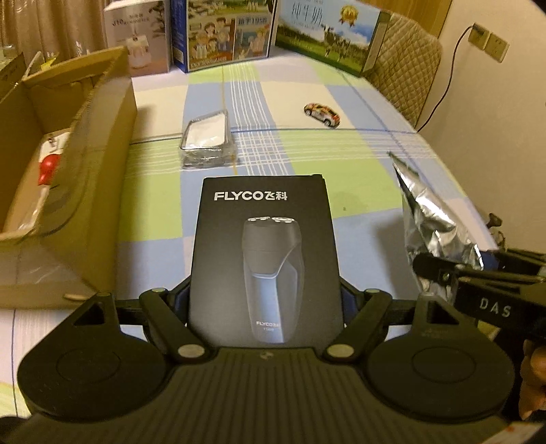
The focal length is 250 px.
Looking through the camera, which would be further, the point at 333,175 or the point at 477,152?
the point at 477,152

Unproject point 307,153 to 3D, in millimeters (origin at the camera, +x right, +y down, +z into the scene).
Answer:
(59, -90, 357)

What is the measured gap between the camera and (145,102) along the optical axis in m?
0.40

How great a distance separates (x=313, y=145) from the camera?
37.0 cm

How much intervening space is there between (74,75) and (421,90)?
1101 mm

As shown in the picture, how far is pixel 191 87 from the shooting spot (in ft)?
1.44

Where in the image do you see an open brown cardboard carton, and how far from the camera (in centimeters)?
(85, 190), 17.0 centimeters

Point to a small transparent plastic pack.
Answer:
(207,139)

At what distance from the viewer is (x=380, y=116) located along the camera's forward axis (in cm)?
46.0

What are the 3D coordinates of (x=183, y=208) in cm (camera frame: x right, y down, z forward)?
(-9.3, -0.8, 27.6)

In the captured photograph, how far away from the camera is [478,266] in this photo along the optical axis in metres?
0.13

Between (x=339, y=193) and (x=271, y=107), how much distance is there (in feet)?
0.69

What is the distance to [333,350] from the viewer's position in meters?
0.06

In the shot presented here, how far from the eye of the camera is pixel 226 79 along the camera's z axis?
1.542 ft

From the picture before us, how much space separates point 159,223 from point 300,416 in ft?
0.84

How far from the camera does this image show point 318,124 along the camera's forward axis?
40.6 centimetres

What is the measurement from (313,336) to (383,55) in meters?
0.89

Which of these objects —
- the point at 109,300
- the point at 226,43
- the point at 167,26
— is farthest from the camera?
the point at 226,43

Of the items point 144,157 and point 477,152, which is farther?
point 477,152

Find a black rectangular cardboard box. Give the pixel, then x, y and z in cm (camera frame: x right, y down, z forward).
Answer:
(266, 252), at (0.0, 1.8, 12.4)
